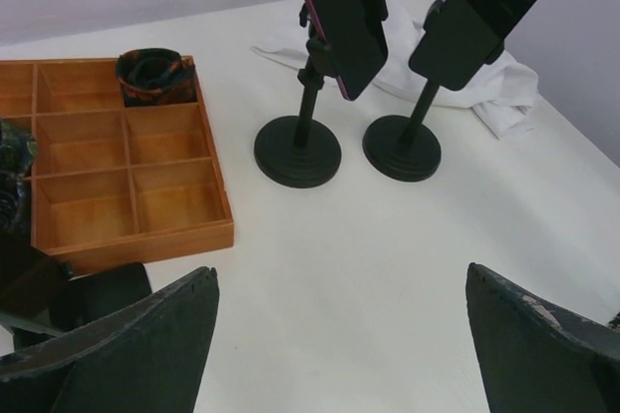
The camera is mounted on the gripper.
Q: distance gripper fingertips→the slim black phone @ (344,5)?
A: 285 millimeters
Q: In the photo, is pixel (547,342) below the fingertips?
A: yes
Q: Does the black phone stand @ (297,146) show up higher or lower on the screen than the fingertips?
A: higher
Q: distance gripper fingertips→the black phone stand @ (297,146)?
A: 415 millimeters
